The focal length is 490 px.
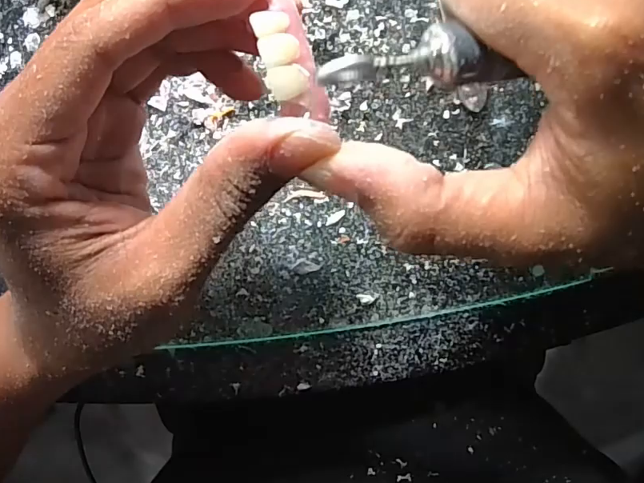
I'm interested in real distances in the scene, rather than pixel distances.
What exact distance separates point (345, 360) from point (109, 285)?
0.467 feet

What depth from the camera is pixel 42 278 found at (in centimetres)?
10.8

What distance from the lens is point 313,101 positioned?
107 millimetres

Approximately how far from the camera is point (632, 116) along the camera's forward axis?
84 mm

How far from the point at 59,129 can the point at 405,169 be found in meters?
0.08

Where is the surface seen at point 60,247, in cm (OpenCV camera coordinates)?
(-6.3, 0.3, 10.6)

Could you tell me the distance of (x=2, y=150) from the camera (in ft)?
0.29

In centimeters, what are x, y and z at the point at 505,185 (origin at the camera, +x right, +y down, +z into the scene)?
(4.3, -1.2, 10.9)

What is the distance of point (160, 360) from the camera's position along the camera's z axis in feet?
0.75

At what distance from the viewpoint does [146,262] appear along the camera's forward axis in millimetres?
113

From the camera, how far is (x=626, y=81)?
0.08 meters

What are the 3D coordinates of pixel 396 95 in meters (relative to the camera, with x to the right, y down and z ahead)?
(0.031, -0.060, 0.198)

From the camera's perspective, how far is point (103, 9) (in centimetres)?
8.9

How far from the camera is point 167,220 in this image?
11.5cm
